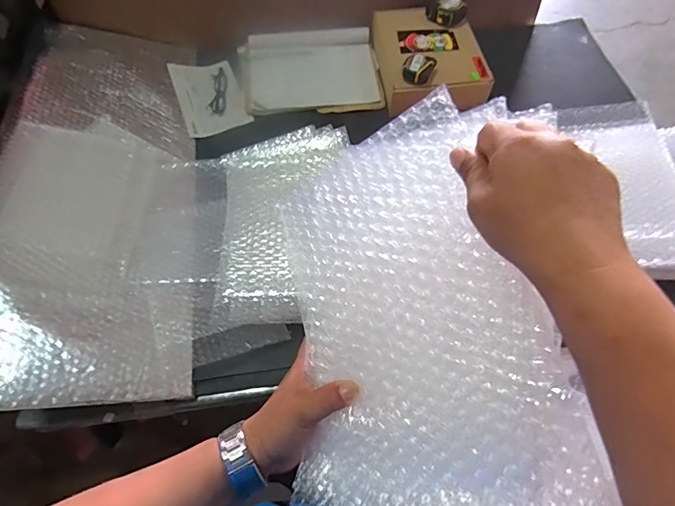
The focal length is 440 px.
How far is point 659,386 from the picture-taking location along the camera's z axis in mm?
196

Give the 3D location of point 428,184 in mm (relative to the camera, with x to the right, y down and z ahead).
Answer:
(67, -50, 321)

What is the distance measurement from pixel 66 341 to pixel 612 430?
0.651m

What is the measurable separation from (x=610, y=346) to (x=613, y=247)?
1.96 inches

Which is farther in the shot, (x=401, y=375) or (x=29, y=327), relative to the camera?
(x=29, y=327)

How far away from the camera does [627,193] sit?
0.732 metres

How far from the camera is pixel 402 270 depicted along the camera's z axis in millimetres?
336

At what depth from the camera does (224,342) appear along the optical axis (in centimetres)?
67.6

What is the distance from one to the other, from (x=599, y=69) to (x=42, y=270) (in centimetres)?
116.9

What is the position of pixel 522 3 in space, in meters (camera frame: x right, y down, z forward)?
(0.439, -0.591, 1.032)

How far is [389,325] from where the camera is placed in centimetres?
33.5

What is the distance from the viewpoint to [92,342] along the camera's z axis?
0.626m

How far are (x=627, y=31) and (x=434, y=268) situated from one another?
2.372 meters

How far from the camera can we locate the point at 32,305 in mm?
626

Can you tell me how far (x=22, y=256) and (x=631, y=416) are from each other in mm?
737

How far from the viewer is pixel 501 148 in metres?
0.251

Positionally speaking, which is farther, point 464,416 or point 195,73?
point 195,73

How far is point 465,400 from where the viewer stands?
292mm

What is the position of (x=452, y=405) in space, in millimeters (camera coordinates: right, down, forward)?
(79, 104, 297)

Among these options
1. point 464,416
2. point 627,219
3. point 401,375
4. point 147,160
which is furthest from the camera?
point 147,160

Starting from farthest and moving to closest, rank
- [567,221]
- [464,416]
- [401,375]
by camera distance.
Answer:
1. [401,375]
2. [464,416]
3. [567,221]

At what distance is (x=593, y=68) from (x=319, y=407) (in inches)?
40.72
